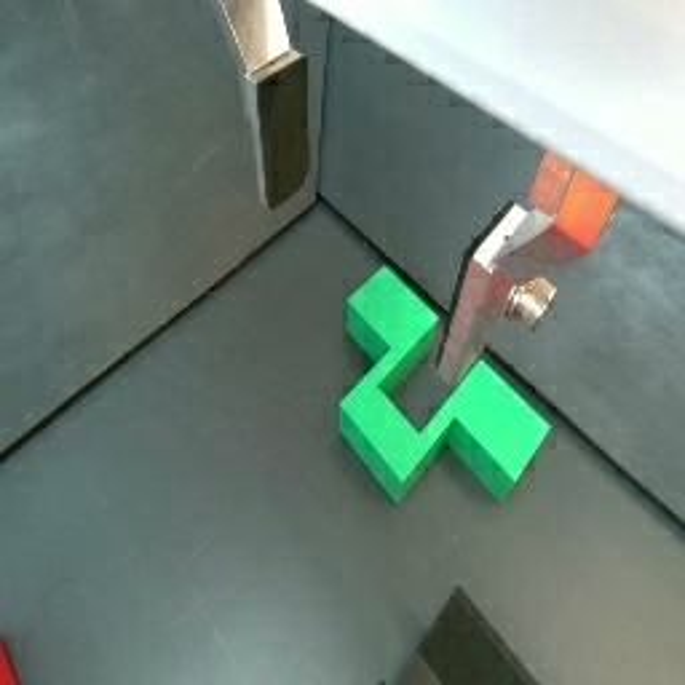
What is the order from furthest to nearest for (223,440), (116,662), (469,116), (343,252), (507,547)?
(343,252) → (469,116) → (223,440) → (507,547) → (116,662)

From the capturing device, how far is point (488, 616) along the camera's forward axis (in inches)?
10.38

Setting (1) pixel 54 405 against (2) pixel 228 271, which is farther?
(2) pixel 228 271

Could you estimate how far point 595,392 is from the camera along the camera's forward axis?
310 mm

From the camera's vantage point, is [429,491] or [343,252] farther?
[343,252]

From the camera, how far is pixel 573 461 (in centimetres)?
31.3

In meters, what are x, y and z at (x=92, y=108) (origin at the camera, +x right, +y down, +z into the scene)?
(-0.188, -0.138, 0.322)

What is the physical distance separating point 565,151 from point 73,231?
1.147 feet

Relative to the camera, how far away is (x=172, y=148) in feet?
1.165

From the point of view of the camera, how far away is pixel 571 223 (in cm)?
9.5

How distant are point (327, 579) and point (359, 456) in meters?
0.069

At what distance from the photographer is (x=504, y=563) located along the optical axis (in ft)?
0.914

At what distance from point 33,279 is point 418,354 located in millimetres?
297

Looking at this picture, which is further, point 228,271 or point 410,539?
point 228,271

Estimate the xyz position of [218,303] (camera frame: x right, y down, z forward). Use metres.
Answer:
(-0.105, -0.028, 0.379)

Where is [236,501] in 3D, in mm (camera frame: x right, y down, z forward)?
(-69, 83, 296)

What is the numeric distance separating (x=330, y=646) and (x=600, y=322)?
25.7 cm

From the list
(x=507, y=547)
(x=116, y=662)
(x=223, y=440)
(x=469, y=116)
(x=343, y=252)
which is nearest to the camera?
(x=116, y=662)

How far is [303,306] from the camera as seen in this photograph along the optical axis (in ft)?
1.244

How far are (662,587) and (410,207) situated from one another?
28.3 cm

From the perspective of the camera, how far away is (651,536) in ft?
0.943

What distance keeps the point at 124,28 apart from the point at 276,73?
266 mm

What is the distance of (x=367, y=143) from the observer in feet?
1.344
